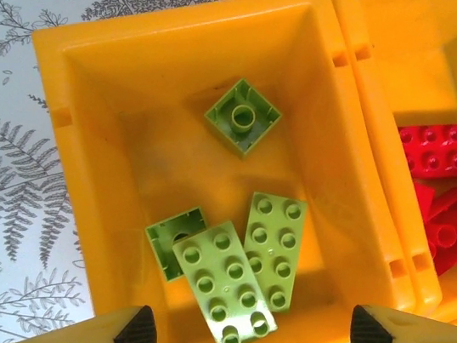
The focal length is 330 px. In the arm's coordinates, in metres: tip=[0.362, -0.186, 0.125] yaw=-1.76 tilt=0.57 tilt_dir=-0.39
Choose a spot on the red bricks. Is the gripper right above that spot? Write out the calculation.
Red bricks: at (445, 149)
Where the gripper would land: (234, 284)
Error right in the picture ~ 0.129 m
Error up in the picture ~ 0.074 m
Picture right, in the arm's axes = (cos(yaw), sin(yaw)) = (cos(-1.76), sin(-1.76)) = (-0.188, -0.982)
Picture up, in the arm's axes = (-sin(yaw), cos(yaw)) = (0.982, -0.188)
Move = error right * picture right + error up * picture up = 0.129 * (-0.188, -0.982) + 0.074 * (0.982, -0.188) = (0.048, -0.141) m
Goal = tip + move = (0.362, -0.186) + (0.048, -0.141) = (0.410, -0.327) m
Distance to move = sqrt(0.048**2 + (-0.141)**2) = 0.149 m
Lined up (within 0.02 m)? 0.149 >= 0.02, so no
